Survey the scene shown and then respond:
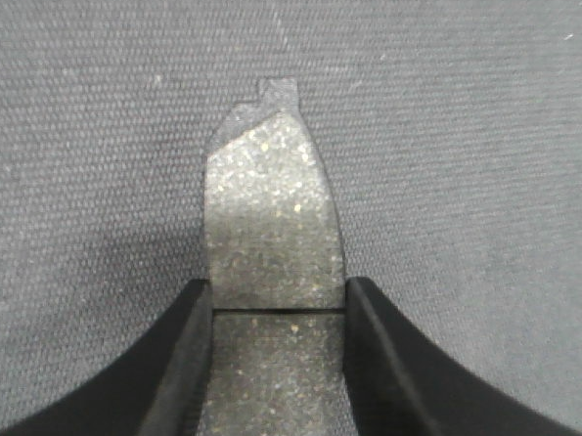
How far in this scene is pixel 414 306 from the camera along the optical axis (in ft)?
0.603

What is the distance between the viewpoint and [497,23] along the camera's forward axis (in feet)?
0.568

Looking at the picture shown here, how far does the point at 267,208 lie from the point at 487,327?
0.124 m

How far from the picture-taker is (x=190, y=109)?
0.483ft

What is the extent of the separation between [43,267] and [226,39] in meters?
0.088

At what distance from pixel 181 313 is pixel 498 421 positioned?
58mm

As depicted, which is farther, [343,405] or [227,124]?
[343,405]

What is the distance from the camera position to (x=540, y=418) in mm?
67

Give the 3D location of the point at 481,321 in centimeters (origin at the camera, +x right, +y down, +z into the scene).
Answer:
(7.5, 4.0, 19.4)

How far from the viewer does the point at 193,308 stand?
0.323 ft

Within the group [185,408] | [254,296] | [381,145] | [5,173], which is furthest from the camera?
[381,145]

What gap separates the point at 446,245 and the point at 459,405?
0.120 meters

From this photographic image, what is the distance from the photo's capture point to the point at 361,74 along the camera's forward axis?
16.2cm

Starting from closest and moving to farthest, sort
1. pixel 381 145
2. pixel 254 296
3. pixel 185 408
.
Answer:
pixel 185 408 < pixel 254 296 < pixel 381 145

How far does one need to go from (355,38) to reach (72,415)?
0.137m

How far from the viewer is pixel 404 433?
0.076m

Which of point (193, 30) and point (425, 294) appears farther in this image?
point (425, 294)

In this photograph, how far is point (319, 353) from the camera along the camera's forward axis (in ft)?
0.377

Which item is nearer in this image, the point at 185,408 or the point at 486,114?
the point at 185,408

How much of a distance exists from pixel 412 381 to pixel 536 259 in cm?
14.4

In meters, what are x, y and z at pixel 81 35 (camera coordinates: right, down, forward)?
(-0.060, -0.052, 0.135)

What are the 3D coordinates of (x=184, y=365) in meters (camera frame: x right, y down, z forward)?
(-0.018, 0.025, 0.085)

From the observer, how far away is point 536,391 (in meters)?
0.209
